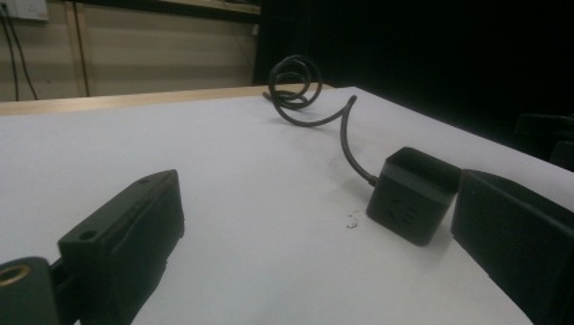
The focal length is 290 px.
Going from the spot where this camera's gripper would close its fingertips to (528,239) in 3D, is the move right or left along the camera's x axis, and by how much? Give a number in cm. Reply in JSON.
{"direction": "right", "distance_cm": 4.7}

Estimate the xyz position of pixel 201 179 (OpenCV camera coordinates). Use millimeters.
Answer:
(-79, 15, 270)

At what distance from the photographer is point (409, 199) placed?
0.24 m

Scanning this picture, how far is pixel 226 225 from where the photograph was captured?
0.742ft

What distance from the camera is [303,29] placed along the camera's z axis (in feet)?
4.92

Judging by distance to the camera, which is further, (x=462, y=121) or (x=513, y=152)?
(x=462, y=121)

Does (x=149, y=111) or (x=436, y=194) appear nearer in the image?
(x=436, y=194)

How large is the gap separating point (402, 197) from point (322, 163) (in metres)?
0.12

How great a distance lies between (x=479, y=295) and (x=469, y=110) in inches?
26.91

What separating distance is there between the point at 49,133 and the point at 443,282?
1.223ft

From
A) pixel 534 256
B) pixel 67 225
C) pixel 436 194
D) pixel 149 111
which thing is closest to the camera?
pixel 534 256

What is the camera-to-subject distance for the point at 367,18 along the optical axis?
3.551 feet

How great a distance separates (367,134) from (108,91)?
4.391ft

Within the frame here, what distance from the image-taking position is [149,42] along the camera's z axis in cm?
136.7

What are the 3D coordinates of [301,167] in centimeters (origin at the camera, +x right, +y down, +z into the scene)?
(1.5, 0.5, 32.4)

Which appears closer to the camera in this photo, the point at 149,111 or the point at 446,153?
the point at 149,111

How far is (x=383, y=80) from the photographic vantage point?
1026 mm

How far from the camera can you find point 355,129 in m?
0.46

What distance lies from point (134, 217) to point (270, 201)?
0.20m

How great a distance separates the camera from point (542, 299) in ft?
0.21

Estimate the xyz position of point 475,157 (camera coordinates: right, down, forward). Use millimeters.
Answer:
(288, -8, 446)

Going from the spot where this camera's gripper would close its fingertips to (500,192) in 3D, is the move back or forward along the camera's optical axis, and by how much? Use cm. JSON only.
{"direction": "back", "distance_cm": 3.6}

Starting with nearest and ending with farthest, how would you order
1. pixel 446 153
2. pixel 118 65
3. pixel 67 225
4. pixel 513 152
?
pixel 67 225, pixel 446 153, pixel 513 152, pixel 118 65

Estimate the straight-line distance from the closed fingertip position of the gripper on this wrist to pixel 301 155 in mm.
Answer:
237

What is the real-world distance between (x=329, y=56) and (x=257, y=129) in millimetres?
1050

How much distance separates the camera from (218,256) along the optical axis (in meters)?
0.20

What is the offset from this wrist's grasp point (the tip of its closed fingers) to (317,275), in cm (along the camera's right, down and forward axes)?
(1.1, 7.0, 8.7)
